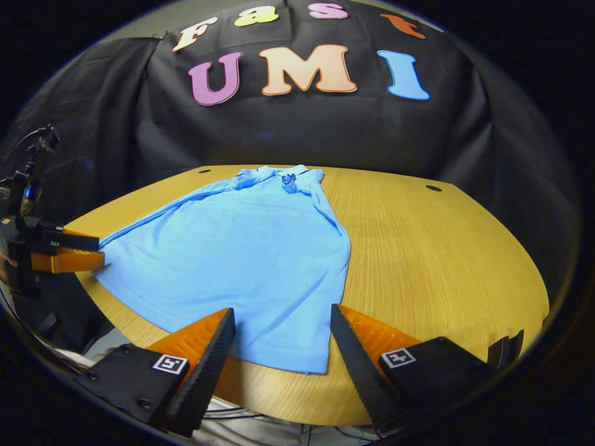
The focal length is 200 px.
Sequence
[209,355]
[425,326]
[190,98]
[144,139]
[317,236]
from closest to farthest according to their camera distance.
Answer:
[209,355] < [425,326] < [317,236] < [190,98] < [144,139]

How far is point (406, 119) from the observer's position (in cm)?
54.9

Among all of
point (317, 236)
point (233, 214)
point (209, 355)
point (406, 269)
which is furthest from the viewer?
point (233, 214)

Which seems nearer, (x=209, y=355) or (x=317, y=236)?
(x=209, y=355)

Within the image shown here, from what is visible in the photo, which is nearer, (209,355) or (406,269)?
(209,355)

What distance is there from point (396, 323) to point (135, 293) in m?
0.257

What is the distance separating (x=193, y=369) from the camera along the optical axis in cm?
5.7

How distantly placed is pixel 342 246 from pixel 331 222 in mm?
65

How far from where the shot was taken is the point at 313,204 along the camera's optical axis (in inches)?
14.06

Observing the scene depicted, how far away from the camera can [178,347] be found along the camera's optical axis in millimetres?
73

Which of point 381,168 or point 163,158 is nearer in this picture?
point 381,168

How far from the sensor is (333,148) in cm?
68.8

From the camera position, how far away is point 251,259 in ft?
0.707

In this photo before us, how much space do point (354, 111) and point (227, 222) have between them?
62.7cm

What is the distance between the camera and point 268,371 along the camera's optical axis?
0.098m

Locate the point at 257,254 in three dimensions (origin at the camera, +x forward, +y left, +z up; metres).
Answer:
(0.224, 0.046, -0.042)

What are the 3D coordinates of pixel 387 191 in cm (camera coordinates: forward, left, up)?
(44.1, -22.0, 8.6)

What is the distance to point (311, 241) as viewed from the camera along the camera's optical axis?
0.821 feet

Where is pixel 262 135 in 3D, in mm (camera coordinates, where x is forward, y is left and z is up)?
(711, 132, 397)

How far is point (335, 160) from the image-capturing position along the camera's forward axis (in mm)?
713

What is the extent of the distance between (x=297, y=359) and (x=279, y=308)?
56 mm

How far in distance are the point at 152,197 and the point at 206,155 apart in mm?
462

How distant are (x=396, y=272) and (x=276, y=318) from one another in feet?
0.444
